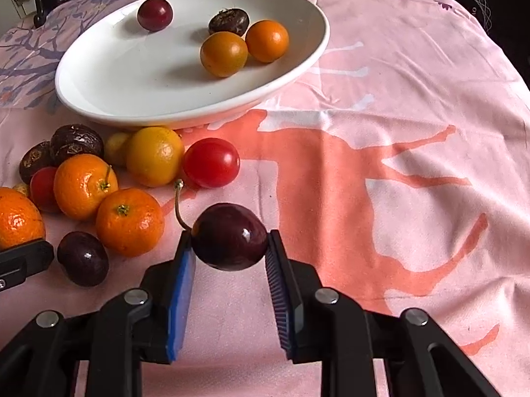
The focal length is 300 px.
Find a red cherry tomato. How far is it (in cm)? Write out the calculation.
Pixel: (210, 163)
Opposite edges: (182, 162), (240, 162)
Apparent span = 240 − 182 = 58 px
Real span ≈ 3.3 cm
Distance = focal length × real span ÷ apparent span = 300 × 3.3 ÷ 58 = 17.1 cm
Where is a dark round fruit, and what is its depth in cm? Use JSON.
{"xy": [82, 256], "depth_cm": 13.6}
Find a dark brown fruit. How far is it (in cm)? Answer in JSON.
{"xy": [70, 141], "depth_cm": 17.8}
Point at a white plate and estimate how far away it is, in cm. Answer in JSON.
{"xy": [128, 77], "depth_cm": 26.4}
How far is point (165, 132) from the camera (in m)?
0.176
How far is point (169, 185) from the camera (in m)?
0.185
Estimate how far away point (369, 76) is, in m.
0.228
